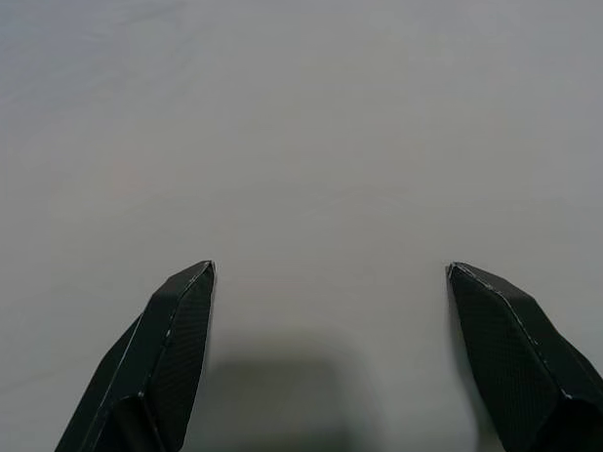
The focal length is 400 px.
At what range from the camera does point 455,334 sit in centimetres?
10.2

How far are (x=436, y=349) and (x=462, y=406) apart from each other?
1.4cm

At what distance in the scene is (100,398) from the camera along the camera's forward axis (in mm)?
64

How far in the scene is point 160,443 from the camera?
0.237 feet

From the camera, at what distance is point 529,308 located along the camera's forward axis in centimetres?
7.9

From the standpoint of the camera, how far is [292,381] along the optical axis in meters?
0.099

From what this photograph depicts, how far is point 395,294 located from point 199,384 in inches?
2.19

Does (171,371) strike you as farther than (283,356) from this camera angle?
No

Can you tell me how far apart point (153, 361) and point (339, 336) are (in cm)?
5.0

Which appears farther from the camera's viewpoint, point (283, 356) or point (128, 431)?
point (283, 356)

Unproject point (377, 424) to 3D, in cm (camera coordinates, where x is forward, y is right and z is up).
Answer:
(9.4, 1.8, -4.7)

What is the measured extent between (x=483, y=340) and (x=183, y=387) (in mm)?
65

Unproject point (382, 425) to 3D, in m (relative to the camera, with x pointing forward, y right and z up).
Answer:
(0.094, 0.019, -0.047)

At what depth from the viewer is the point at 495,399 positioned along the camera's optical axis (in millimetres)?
85

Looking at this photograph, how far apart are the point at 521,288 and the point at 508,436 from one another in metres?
0.041

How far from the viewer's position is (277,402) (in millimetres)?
97

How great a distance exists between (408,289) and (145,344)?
0.068 meters

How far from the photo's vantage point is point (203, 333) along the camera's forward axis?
92 millimetres

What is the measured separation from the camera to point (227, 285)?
0.360 feet

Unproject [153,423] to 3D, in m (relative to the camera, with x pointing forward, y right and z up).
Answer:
(0.068, -0.025, -0.034)
